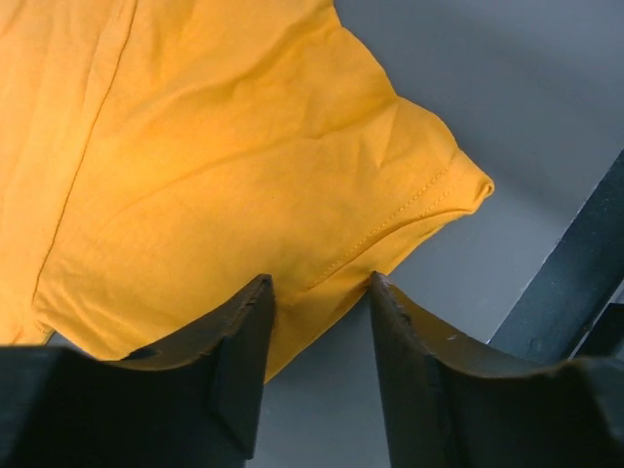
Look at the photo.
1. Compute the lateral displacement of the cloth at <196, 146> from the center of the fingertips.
Left by 0.051 meters.
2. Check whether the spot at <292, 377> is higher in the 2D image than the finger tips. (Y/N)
N.
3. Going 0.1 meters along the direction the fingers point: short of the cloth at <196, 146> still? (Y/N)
N.
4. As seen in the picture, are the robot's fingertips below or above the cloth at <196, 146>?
Below.
